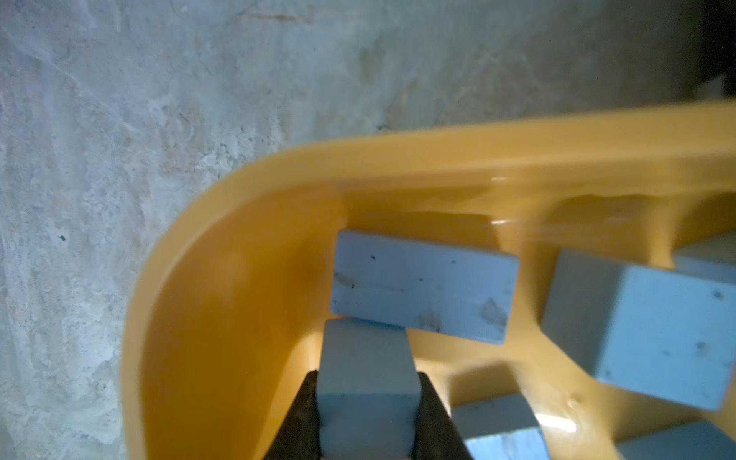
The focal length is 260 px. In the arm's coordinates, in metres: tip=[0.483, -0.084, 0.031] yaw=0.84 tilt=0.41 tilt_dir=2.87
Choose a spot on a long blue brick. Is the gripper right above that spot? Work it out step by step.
Long blue brick: pixel (422, 287)
Where the gripper would land: (363, 380)
Error right in the image ≈ 0.021 m
Error up in the image ≈ 0.034 m
Image right, in the arm's axes = (cos(yaw), sin(yaw)) = (cos(0.84), sin(0.84)) = (0.667, 0.745)
Image up, in the arm's axes = (-sin(yaw), cos(yaw)) = (-0.745, 0.667)
Move = error right * image right + error up * image up = 0.021 * (0.667, 0.745) + 0.034 * (-0.745, 0.667) = (-0.011, 0.038) m
Goal = tip + move = (0.483, -0.084) + (-0.011, 0.038) = (0.472, -0.046) m
Length of the move = sqrt((-0.011)^2 + 0.038^2) = 0.040 m
Lined up (within 0.02 m)? 0.040 >= 0.02, so no
